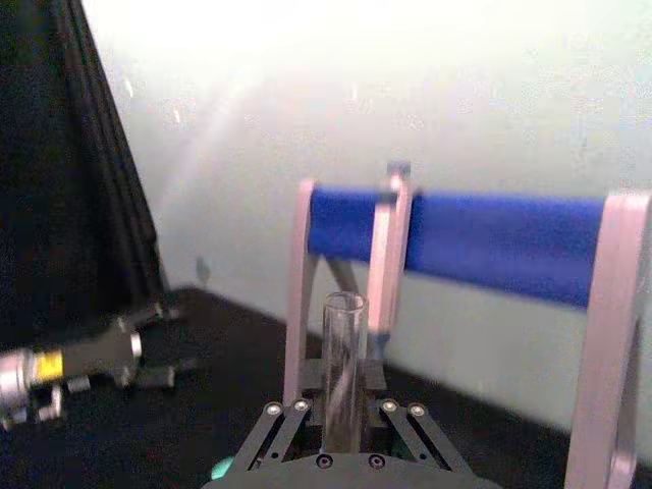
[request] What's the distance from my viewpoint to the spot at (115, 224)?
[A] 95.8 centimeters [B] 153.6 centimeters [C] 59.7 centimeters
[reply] A
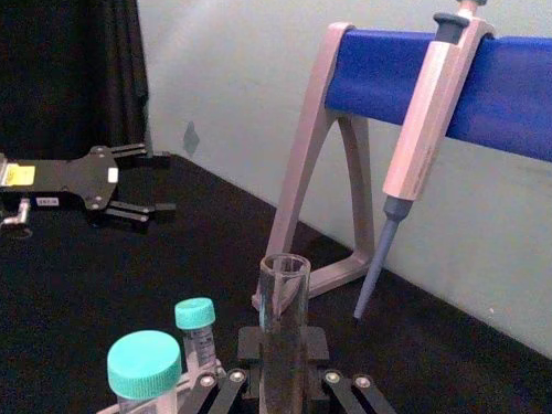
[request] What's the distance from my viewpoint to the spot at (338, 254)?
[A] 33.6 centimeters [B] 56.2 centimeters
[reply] B
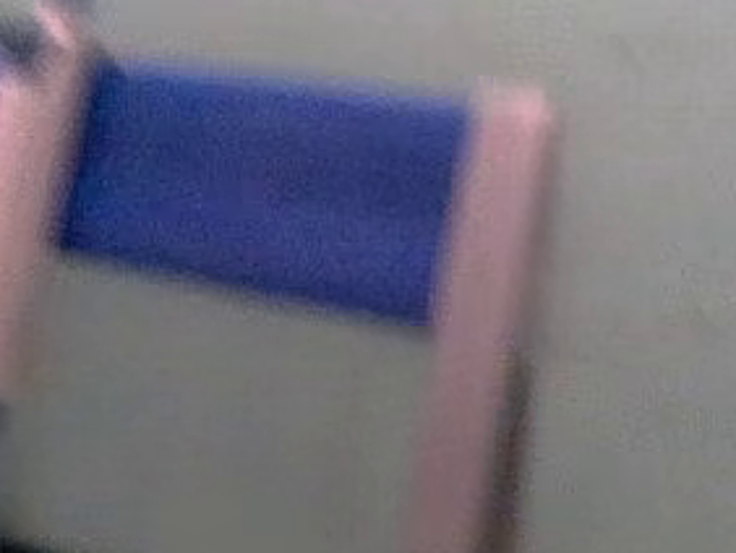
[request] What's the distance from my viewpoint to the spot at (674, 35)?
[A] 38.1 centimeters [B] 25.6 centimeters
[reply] A
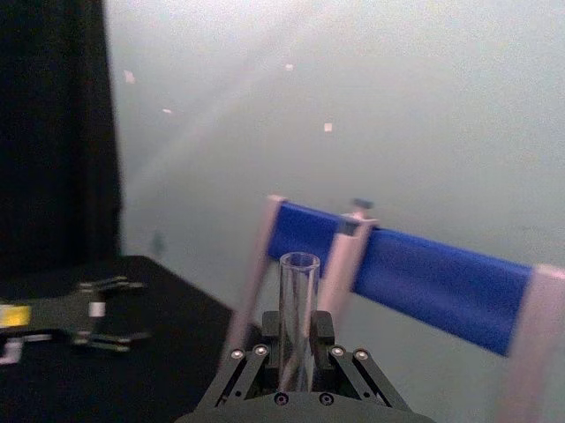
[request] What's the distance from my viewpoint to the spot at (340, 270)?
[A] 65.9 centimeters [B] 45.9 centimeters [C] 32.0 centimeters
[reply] C
